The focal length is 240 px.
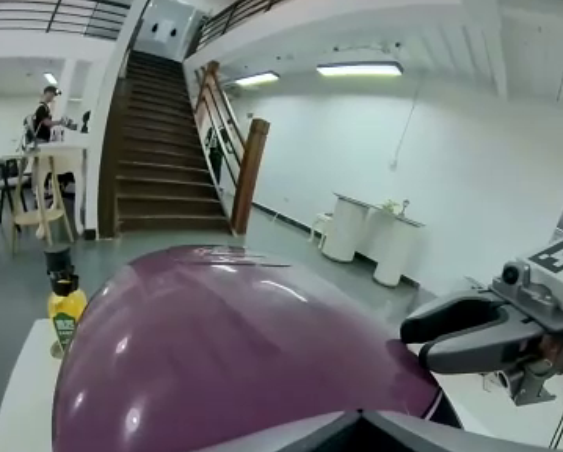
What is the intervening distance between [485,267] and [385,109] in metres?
2.323

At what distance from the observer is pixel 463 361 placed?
0.349 feet

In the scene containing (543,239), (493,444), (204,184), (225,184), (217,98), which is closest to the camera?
(493,444)

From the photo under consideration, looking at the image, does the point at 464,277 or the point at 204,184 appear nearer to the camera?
the point at 464,277

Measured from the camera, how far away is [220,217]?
9.603ft

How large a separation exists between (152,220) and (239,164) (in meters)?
1.119

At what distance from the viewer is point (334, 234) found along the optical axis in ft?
9.014

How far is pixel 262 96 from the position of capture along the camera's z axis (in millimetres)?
4831

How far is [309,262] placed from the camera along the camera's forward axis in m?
2.493

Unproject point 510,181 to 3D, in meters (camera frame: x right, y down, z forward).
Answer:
(2.194, -0.628, 1.734)

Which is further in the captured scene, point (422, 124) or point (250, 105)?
point (250, 105)

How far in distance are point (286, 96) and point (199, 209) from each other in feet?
8.860

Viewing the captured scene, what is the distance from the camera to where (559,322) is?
86mm

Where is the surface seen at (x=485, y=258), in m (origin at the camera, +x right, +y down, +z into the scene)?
(2.065, 0.214, 1.854)

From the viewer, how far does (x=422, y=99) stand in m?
2.504

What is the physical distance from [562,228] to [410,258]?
289.1 centimetres

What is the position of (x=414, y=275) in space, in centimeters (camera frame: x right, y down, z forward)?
(154.8, 53.0, 244.3)

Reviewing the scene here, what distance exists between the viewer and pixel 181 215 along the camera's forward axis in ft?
8.843

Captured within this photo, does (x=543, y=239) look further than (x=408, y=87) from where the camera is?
No

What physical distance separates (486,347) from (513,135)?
9.496ft

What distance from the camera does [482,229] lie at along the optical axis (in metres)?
1.913

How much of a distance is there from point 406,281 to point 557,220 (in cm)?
181.6

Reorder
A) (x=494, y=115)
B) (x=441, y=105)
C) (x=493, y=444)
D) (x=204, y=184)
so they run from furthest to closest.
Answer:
(x=204, y=184) > (x=441, y=105) > (x=494, y=115) > (x=493, y=444)
